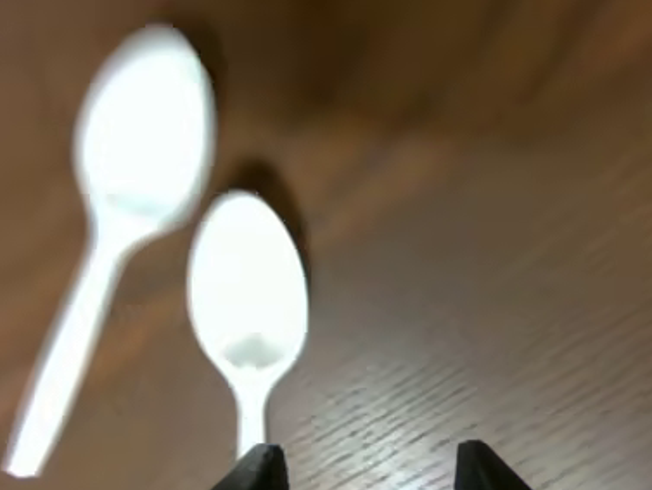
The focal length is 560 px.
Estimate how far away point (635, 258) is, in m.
0.17
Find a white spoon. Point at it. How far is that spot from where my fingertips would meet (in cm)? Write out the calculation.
Where the fingertips would meet: pixel (360, 487), depth ≈ 9.5 cm
White spoon: pixel (251, 302), depth ≈ 18.5 cm
Ahead = object depth − fingertip depth = 18.5 − 9.5 = 9.0 cm
Right of the fingertips ≈ -3.6 cm
Down from the fingertips ≈ -2.8 cm
Distance = √(ahead² + right² + down²) = √(9.0² + (-3.6)² + (-2.8)²) = 10.1 cm
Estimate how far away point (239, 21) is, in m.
0.17
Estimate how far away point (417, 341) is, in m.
0.19
